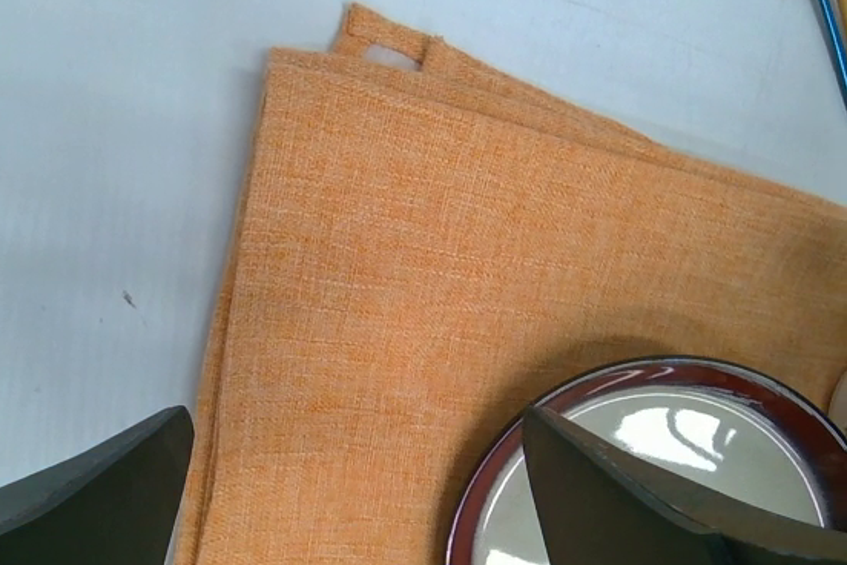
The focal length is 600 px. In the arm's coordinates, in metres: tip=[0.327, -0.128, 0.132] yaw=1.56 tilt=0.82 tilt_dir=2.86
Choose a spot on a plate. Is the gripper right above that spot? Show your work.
Plate: pixel (717, 422)
Spot straight below the gripper: (289, 368)
Error right in the picture ≈ 0.210 m
Error up in the picture ≈ -0.035 m
Picture right, in the arm's axes = (cos(yaw), sin(yaw)) = (cos(1.56), sin(1.56)) = (0.011, 1.000)
Picture up, in the arm's axes = (-sin(yaw), cos(yaw)) = (-1.000, 0.011)
Move = error right · picture right + error up · picture up = 0.210 · (0.011, 1.000) + (-0.035) · (-1.000, 0.011) = (0.037, 0.210) m
New position = tip + move = (0.327, -0.128) + (0.037, 0.210) = (0.364, 0.082) m
Distance to move = √(0.037² + 0.210²) = 0.213 m
Lined up (within 0.02 m)? 0.213 ≥ 0.02, so no
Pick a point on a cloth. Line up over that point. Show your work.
Cloth: pixel (458, 241)
Spot straight below the gripper: (289, 368)
Error right in the picture ≈ 0.074 m
Error up in the picture ≈ 0.053 m
Picture right, in the arm's axes = (cos(yaw), sin(yaw)) = (cos(1.56), sin(1.56)) = (0.011, 1.000)
Picture up, in the arm's axes = (-sin(yaw), cos(yaw)) = (-1.000, 0.011)
Move = error right · picture right + error up · picture up = 0.074 · (0.011, 1.000) + 0.053 · (-1.000, 0.011) = (-0.052, 0.075) m
New position = tip + move = (0.327, -0.128) + (-0.052, 0.075) = (0.275, -0.053) m
Distance to move = √((-0.052)² + 0.075²) = 0.091 m
Lined up before moving (within 0.02 m)? 0.091 ≥ 0.02, so no
